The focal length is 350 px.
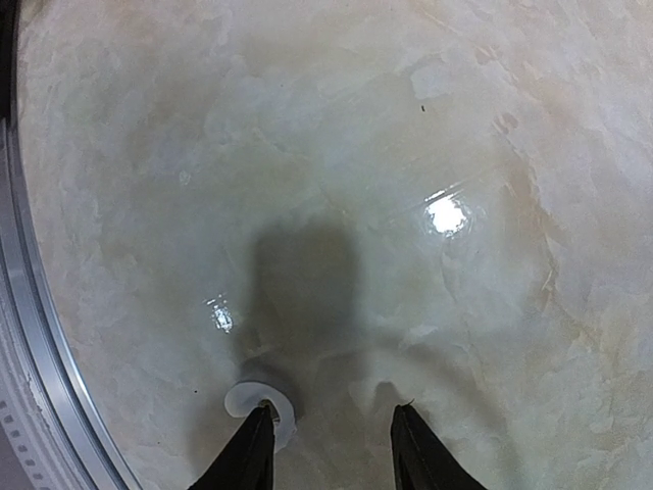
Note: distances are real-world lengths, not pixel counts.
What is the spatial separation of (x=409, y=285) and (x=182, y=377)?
0.315 feet

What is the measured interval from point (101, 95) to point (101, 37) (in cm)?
4.1

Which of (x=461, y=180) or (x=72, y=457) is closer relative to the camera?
(x=461, y=180)

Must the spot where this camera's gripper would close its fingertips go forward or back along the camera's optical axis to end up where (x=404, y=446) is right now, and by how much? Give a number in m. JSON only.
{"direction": "back", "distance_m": 0.018}

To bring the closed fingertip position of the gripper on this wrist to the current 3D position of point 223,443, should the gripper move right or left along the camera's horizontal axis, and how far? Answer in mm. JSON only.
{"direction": "left", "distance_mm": 44}

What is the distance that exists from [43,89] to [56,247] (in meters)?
0.099

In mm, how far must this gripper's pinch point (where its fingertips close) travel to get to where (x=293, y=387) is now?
29

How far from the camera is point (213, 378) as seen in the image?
0.405 feet

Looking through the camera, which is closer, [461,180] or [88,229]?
[461,180]

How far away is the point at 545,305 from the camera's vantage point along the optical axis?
0.106 m

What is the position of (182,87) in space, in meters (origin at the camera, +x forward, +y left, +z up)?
(0.128, 0.061, 0.066)

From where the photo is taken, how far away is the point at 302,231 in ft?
0.391

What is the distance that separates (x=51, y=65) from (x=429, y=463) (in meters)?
0.256

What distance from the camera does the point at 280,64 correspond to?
0.121 metres

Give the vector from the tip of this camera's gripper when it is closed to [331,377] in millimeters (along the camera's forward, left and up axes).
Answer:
(24, 0, 6)

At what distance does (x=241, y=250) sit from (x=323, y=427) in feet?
0.236

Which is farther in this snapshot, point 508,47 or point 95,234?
point 95,234

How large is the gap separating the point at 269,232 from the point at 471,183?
7.2 cm

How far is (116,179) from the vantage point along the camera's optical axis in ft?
0.433

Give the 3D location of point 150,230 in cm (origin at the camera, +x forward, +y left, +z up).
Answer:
(12.8, 7.2, 0.5)

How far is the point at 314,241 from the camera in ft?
0.388

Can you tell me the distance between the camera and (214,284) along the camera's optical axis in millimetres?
124

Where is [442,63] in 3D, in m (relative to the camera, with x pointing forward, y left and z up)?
(0.112, -0.042, 0.066)

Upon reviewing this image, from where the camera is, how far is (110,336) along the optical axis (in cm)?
13.1

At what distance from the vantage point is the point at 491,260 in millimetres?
109
